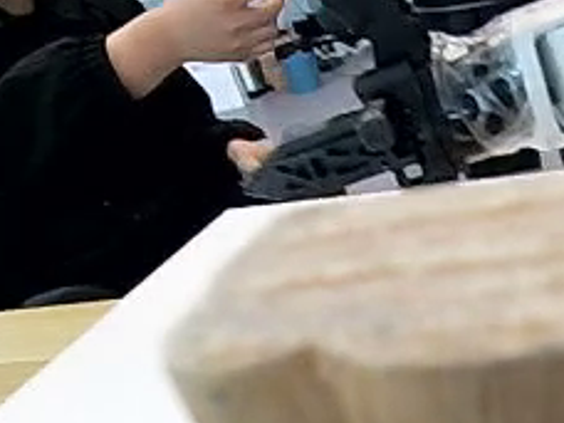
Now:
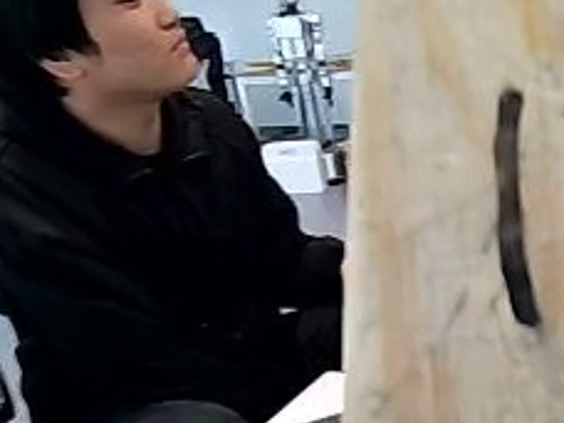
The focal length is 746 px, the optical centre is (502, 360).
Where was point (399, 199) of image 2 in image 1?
moved
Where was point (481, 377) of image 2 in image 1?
moved
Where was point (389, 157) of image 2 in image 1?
moved
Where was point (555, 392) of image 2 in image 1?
moved
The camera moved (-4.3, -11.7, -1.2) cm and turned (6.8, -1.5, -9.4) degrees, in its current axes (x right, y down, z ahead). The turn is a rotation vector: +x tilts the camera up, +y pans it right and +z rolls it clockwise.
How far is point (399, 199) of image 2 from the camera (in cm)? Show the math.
Same point in image 1: it moved, so can't triangulate
Depth by eye ≈ 8.2 cm
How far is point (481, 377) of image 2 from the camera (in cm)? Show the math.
Same point in image 1: it moved, so can't triangulate
Depth by eye ≈ 8.0 cm
